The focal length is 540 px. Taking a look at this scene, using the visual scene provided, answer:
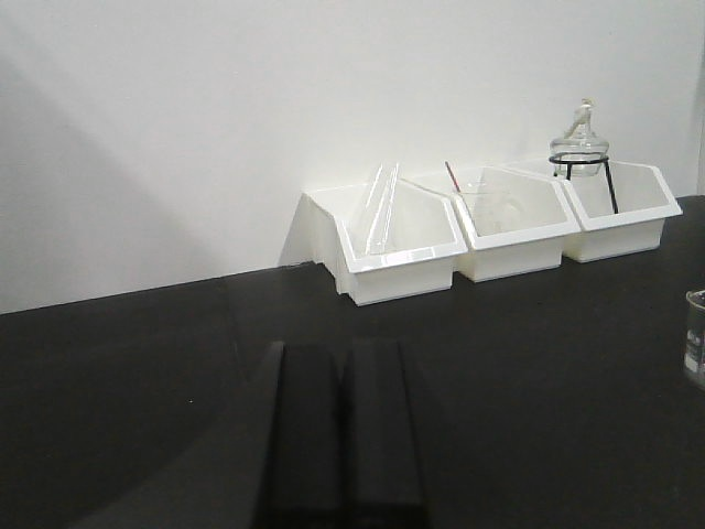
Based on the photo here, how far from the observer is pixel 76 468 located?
0.415 metres

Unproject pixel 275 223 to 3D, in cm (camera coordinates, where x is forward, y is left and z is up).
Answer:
(82.1, 9.8, 2.5)

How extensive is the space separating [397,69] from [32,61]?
0.487 metres

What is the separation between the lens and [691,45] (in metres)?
0.948

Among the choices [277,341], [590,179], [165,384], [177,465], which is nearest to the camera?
[177,465]

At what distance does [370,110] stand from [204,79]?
0.799ft

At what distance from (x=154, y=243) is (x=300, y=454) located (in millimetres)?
742

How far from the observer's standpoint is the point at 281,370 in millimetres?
102

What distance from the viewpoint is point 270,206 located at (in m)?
0.812

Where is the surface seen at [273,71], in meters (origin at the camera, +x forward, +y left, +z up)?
(0.765, 0.094, 0.237)

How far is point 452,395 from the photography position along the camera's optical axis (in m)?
0.465

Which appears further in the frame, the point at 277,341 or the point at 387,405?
the point at 277,341

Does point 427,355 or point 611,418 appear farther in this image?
point 427,355

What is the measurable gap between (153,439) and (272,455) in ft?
1.351

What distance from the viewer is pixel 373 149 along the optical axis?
83.5 cm

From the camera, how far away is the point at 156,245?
0.779 meters

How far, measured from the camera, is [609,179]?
0.806 m

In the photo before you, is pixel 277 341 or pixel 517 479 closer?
pixel 517 479

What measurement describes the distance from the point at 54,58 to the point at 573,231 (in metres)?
0.690

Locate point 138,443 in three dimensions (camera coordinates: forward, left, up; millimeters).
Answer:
(438, 162, -163)

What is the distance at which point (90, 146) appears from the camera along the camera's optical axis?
72.4 centimetres

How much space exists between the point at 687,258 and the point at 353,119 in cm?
49.1

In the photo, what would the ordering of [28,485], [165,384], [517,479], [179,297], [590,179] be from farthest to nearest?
[590,179]
[179,297]
[165,384]
[28,485]
[517,479]
